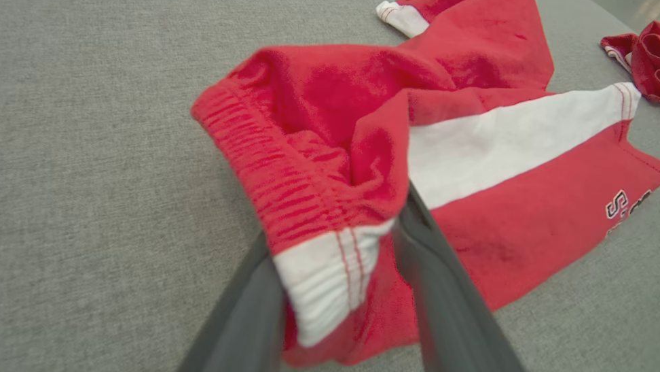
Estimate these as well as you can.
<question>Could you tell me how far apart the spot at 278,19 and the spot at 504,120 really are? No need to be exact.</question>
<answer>Approximately 17 centimeters.</answer>
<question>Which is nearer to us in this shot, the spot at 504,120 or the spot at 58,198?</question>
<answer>It looks like the spot at 58,198 is nearer.</answer>
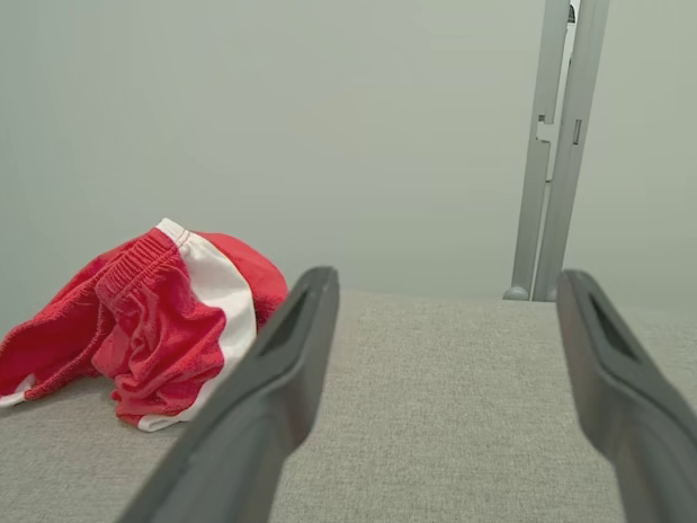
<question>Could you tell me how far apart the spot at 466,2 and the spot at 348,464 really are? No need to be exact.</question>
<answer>Approximately 61 centimeters.</answer>
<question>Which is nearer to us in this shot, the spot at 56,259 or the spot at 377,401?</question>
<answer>It looks like the spot at 377,401 is nearer.</answer>
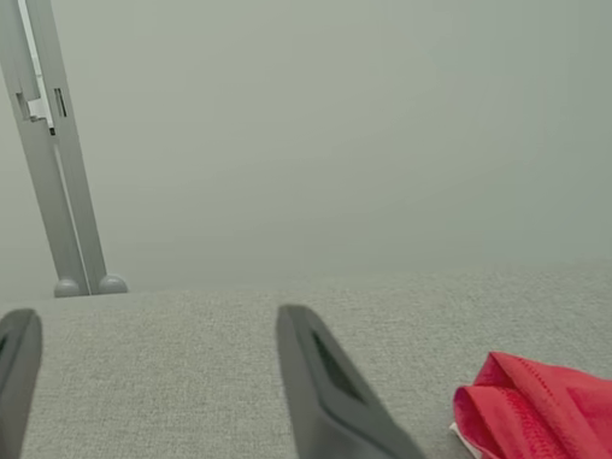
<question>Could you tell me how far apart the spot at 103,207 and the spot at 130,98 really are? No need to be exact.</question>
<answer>Approximately 15 centimeters.</answer>
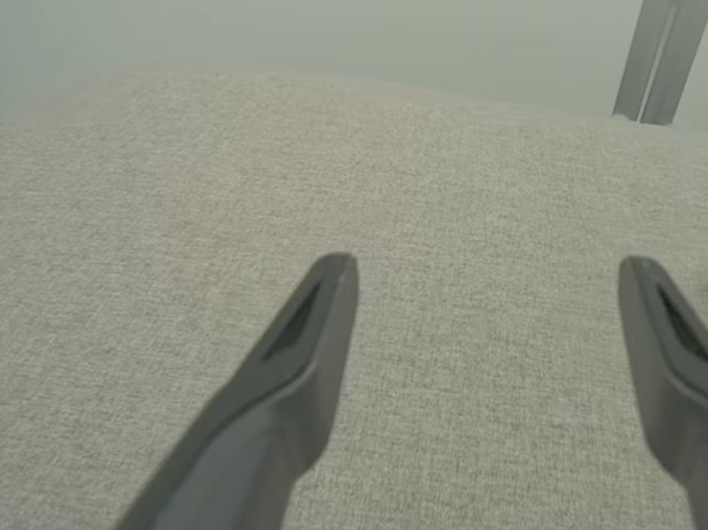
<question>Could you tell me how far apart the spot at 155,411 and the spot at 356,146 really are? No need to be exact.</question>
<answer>Approximately 20 centimeters.</answer>
